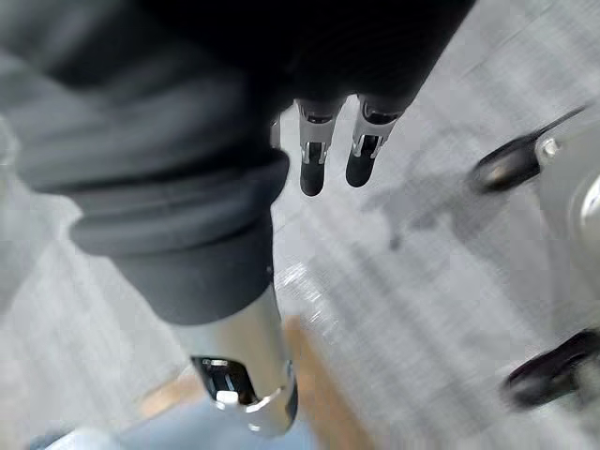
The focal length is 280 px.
The estimated depth of the spot at pixel (366, 247) from the camera is 54 cm.
The spot at pixel (70, 397) lies at roughly 103 cm from the camera.
Going straight from the spot at pixel (523, 392) to the spot at pixel (70, 397) covers 136 cm.
In camera coordinates, the spot at pixel (320, 67) has a depth of 7 cm.
Of the two, the spot at pixel (482, 390) and the spot at pixel (406, 85), the farther is the spot at pixel (482, 390).
Seen from the camera, the spot at pixel (88, 316) lies at a depth of 92 cm.
The spot at pixel (523, 392) has a depth from the camera of 46 cm.
